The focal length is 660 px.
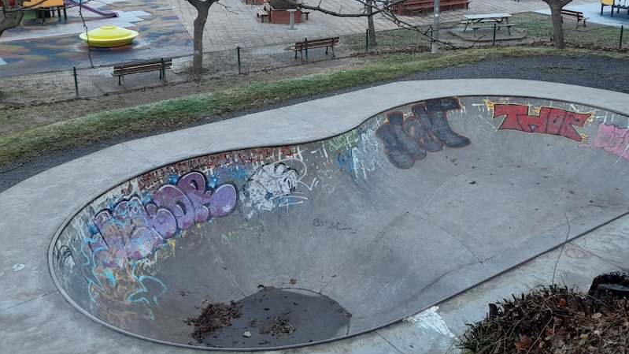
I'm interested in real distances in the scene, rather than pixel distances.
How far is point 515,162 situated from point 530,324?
8.61 meters

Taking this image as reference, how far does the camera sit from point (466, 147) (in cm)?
1586

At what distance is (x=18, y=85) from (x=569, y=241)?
18851 mm

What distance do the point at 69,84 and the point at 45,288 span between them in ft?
46.9

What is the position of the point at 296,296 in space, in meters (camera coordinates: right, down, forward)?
(-0.29, 1.99, 11.23)

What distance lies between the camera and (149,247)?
37.8 ft

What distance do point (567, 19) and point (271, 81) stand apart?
18.2 metres

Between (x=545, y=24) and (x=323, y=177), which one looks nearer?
(x=323, y=177)

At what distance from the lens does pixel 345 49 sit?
26.6 metres

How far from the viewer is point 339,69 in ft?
72.4

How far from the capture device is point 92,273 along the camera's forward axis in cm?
1064

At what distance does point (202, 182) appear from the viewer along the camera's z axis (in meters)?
13.0

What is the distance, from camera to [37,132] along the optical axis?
1559 centimetres

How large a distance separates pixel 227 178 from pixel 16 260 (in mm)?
4216

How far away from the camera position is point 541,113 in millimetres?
16172

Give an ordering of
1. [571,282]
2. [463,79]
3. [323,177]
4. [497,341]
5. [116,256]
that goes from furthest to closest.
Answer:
[463,79]
[323,177]
[116,256]
[571,282]
[497,341]

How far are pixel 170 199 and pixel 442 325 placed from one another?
6.09 metres

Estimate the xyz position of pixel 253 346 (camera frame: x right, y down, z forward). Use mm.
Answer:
(-867, 2418, 9720)

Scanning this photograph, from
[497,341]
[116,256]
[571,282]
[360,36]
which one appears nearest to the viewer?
[497,341]

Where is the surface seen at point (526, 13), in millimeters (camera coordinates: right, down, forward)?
(10952, -8432, 33374)

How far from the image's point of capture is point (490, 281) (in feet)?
30.7

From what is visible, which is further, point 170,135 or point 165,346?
point 170,135

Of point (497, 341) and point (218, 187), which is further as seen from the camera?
point (218, 187)
